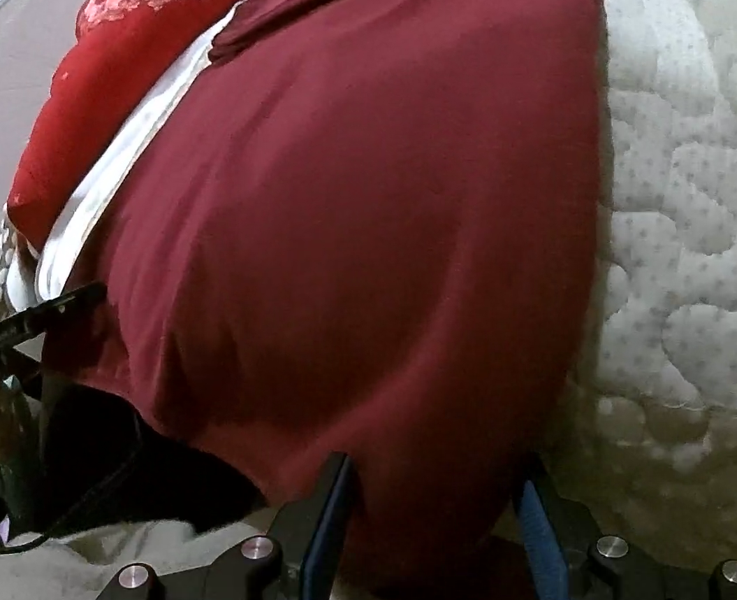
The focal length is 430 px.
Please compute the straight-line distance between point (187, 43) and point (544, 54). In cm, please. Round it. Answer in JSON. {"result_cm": 63}
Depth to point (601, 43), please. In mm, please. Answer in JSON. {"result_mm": 116}
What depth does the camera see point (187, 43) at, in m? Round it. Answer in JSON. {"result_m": 0.54}
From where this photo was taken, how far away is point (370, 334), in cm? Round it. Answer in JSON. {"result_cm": 13}
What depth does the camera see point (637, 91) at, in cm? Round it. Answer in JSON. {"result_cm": 10}
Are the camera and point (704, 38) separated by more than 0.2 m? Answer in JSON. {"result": false}
